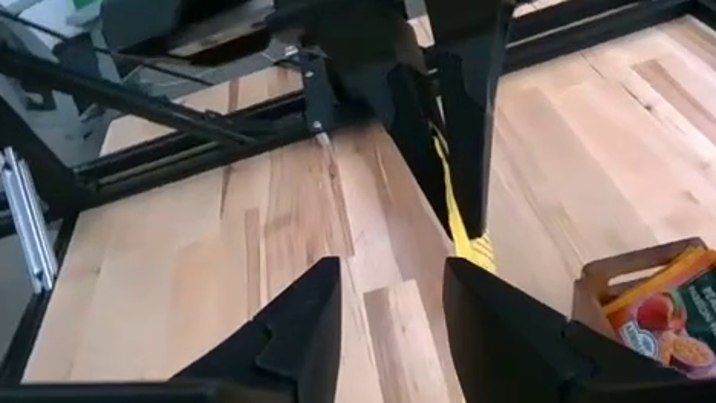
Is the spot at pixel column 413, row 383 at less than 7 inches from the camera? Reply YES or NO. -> NO
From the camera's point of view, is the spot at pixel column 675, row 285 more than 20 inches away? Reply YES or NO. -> NO
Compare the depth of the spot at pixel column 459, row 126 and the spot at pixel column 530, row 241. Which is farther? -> the spot at pixel column 530, row 241
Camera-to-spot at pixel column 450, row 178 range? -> 5.4 inches
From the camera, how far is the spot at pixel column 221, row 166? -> 22.3 inches
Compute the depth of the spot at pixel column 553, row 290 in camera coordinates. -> 14.1 inches
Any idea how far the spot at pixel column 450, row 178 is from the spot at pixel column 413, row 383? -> 9.6 inches
